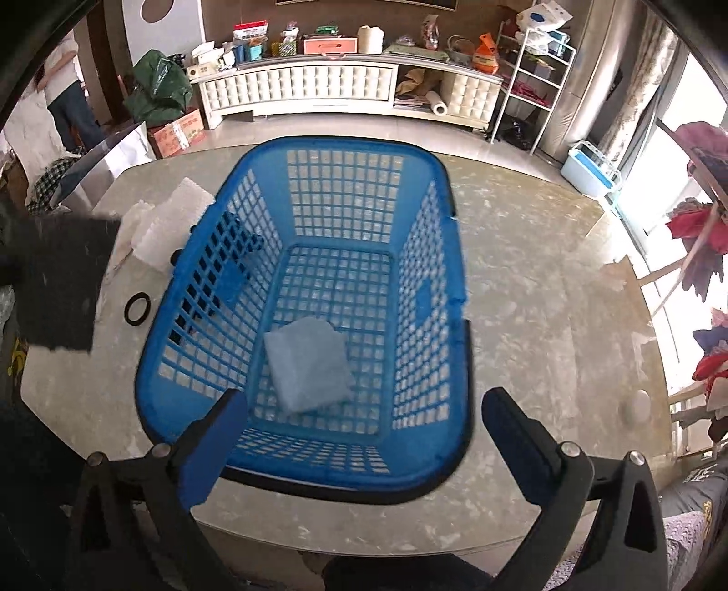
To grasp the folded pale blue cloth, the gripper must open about 77mm.
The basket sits 252mm from the camera.
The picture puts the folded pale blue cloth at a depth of 257mm.
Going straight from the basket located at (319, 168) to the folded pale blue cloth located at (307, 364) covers 192mm.
